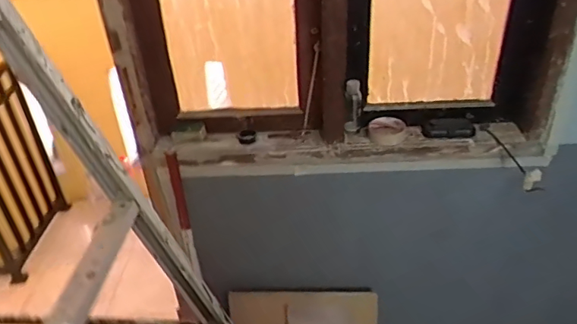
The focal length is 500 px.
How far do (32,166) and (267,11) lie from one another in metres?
1.868

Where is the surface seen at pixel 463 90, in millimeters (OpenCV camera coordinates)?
(381, -155, 1093)

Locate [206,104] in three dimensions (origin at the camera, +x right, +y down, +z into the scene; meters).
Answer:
(-0.183, -0.128, 1.115)

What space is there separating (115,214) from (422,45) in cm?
69.9

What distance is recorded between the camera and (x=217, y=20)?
1.019 m

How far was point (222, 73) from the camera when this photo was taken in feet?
3.530

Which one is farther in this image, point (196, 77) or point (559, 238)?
point (559, 238)

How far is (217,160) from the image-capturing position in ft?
3.643

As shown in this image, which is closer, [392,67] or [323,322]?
[392,67]

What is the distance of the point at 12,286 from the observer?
235.0 cm

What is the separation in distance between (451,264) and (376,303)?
25.8cm

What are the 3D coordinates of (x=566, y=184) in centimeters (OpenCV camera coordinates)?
(60.0, 4.9, 108.4)

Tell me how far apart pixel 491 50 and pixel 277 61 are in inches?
17.39

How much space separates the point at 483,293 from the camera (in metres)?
1.427

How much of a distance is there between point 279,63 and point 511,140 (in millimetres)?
517

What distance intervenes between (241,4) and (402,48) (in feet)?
1.109

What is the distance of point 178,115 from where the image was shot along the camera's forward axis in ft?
3.694

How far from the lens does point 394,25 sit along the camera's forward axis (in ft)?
3.286

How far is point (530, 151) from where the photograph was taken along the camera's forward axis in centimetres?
106.0

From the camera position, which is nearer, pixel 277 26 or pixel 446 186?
pixel 277 26

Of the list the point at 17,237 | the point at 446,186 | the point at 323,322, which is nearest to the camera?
the point at 446,186

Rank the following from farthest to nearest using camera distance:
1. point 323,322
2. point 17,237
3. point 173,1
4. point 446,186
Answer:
point 17,237, point 323,322, point 446,186, point 173,1

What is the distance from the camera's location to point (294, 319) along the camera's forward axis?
4.164 feet
